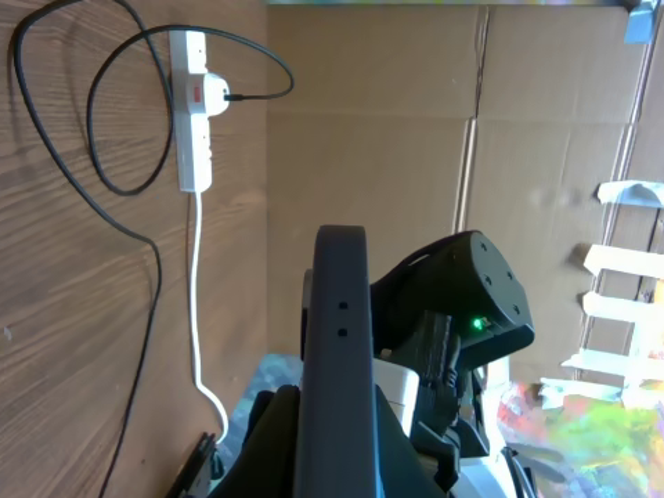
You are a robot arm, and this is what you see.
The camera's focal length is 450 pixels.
Between the spot at [471, 342] and the spot at [65, 458], the one that lies farther from the camera is the spot at [65, 458].
Of the spot at [266, 302] and the spot at [188, 75], the camera is closer to the spot at [188, 75].
The spot at [364, 201] and the spot at [266, 302] are 34.5 centimeters apart.
The distance between the lens and the spot at [558, 454] is 112.7 centimeters.
The camera is separated from the spot at [364, 201] by 100.7 centimeters.
